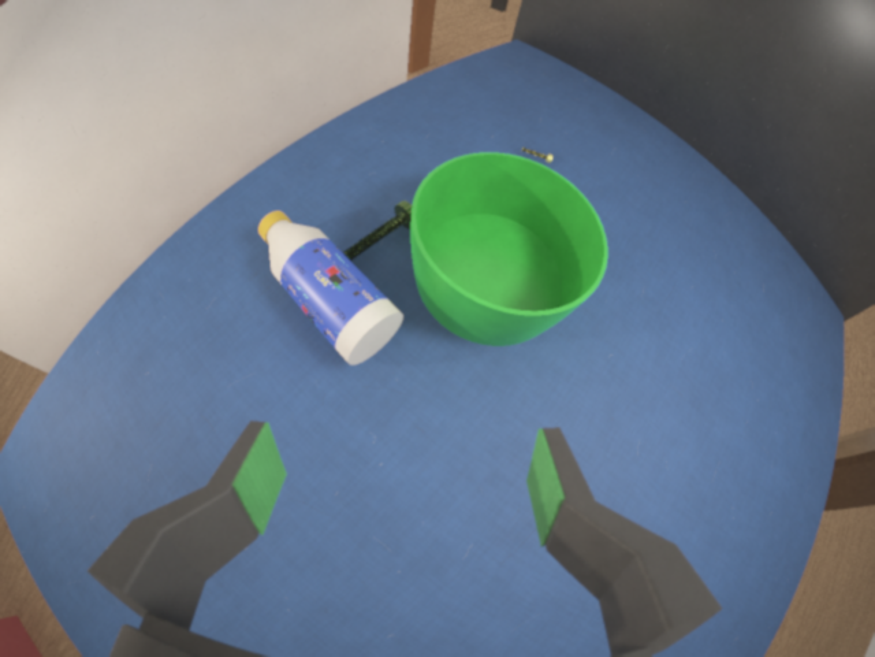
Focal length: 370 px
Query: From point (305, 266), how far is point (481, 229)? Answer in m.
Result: 0.179 m
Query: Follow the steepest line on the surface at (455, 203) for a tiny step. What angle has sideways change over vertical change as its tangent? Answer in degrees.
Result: 7°
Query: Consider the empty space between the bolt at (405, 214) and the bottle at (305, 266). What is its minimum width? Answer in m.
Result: 0.006 m
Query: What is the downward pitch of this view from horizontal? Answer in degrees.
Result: 67°
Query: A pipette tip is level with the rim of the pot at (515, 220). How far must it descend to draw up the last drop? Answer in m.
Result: 0.077 m
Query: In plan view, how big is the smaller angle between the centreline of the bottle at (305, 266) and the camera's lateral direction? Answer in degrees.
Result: 45°
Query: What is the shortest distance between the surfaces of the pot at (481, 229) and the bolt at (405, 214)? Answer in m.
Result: 0.009 m
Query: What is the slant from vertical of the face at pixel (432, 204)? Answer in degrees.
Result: 5°
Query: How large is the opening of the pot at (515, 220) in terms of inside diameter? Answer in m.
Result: 0.152 m
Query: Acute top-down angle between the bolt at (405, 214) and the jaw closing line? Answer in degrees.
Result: 45°
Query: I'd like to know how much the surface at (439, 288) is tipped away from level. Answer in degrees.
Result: 88°
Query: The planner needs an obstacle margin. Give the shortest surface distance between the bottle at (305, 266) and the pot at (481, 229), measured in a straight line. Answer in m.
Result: 0.025 m
